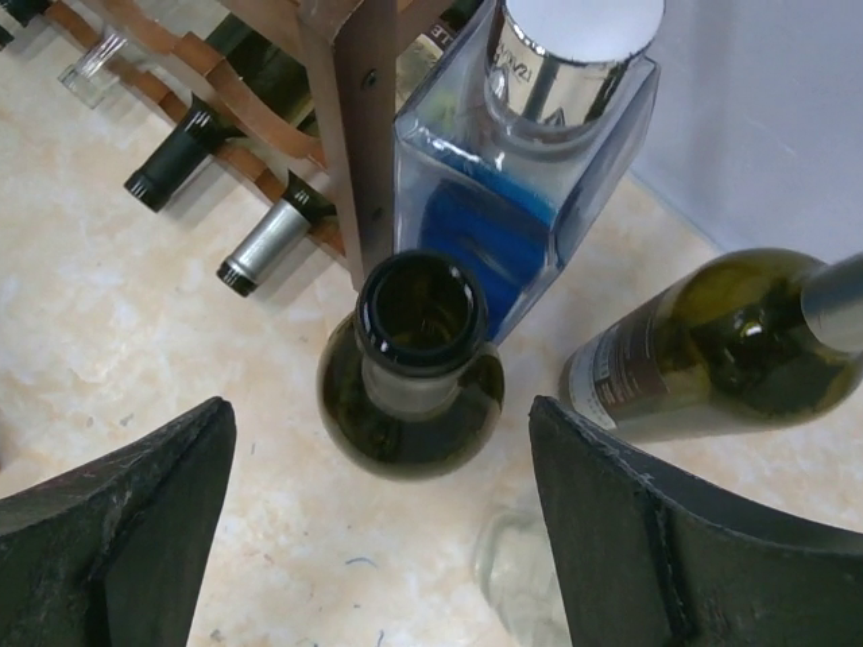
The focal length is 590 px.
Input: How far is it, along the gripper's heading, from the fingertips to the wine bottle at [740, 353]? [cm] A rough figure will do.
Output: 5 cm.
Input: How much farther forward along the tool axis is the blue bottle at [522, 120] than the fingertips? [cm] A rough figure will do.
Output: 4 cm.
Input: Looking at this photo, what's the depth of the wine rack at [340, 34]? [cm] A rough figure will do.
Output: 17 cm.
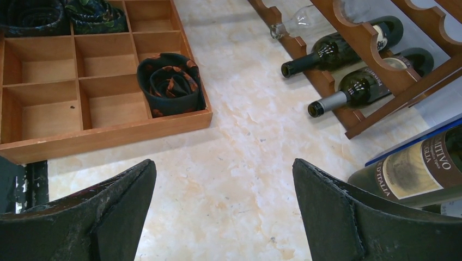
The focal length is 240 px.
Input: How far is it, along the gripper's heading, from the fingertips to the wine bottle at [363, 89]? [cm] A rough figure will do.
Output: 25 cm.
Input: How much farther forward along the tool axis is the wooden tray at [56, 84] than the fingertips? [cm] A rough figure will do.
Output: 18 cm.
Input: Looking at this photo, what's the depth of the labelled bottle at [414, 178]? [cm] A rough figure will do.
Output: 27 cm.
